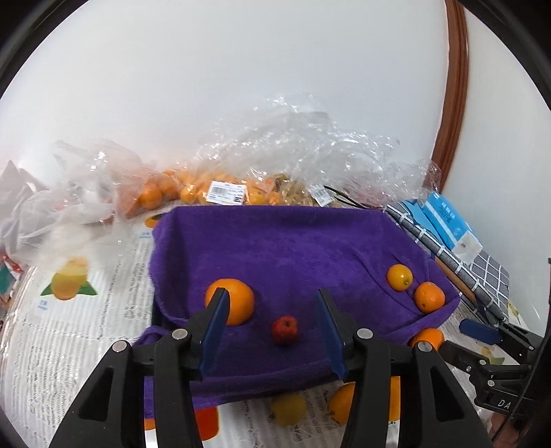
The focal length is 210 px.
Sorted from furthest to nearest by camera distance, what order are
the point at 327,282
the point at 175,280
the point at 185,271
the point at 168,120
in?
1. the point at 168,120
2. the point at 327,282
3. the point at 185,271
4. the point at 175,280

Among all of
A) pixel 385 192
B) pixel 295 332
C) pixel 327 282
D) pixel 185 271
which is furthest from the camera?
pixel 385 192

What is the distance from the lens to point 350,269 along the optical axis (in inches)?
9.68

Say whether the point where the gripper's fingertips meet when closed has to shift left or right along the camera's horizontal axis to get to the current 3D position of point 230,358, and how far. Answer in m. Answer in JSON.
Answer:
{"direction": "left", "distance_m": 0.031}

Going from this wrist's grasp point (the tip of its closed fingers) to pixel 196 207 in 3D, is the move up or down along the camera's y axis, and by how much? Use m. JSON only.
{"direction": "up", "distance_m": 0.072}

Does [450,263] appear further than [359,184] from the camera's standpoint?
No

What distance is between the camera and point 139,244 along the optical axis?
228 mm

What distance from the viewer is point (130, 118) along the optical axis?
280mm

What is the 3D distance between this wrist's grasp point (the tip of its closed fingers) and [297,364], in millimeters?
68

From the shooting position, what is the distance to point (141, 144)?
317mm

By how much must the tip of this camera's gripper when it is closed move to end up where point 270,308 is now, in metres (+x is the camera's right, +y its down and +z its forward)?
(-0.001, 0.029, 0.055)

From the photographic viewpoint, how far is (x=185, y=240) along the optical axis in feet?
0.741

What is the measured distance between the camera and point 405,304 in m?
0.204

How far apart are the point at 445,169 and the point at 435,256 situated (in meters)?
0.463

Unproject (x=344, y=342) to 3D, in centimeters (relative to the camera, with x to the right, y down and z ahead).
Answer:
(2.7, 3.9, 7.0)

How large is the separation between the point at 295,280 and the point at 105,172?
23.1 cm

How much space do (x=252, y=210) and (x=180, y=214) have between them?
0.091 m

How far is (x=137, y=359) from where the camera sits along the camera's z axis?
6.0 centimetres

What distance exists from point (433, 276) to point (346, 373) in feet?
0.831

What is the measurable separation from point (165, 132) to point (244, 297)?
1.111 ft

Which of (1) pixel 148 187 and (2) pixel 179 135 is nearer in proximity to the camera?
(1) pixel 148 187

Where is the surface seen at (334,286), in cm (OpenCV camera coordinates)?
(6.9, 5.2, 22.1)

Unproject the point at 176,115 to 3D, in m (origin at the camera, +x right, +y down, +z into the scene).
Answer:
(-0.174, -0.223, 0.309)

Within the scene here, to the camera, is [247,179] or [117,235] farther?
[247,179]

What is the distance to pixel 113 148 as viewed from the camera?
0.615ft

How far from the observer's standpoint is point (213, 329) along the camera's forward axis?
0.082 metres

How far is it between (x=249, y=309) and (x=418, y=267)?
239 millimetres
